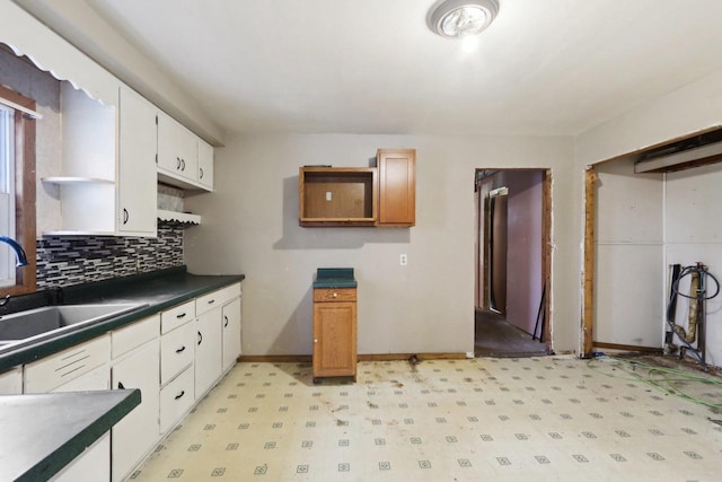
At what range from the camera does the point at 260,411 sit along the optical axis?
2.24 meters

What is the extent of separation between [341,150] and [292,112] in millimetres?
686

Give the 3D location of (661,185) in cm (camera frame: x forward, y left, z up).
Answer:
(329, -325, 60)

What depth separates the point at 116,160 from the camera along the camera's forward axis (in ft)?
5.95

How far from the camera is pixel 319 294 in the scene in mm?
2668

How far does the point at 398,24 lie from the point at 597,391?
311 cm

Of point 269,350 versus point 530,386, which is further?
point 269,350

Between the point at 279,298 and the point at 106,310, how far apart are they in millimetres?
1589

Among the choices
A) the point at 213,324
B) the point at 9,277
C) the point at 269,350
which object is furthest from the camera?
the point at 269,350

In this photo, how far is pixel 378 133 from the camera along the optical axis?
10.5 feet

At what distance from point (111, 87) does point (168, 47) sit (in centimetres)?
40

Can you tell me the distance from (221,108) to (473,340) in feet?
10.9

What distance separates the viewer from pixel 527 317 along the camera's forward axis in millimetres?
4027

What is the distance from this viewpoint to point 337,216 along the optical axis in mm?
3172

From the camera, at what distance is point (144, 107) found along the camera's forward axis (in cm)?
206

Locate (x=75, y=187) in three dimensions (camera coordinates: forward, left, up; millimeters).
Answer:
(1845, 1736, 322)

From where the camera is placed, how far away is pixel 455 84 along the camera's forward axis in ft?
7.18

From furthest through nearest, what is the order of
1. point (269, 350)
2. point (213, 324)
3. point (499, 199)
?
point (499, 199), point (269, 350), point (213, 324)

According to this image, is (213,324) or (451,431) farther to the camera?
(213,324)

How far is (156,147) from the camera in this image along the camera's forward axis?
219 cm

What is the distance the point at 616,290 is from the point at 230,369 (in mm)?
4133

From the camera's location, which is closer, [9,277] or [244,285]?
[9,277]

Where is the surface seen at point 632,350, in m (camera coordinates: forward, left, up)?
(3.29, -2.94, -1.18)
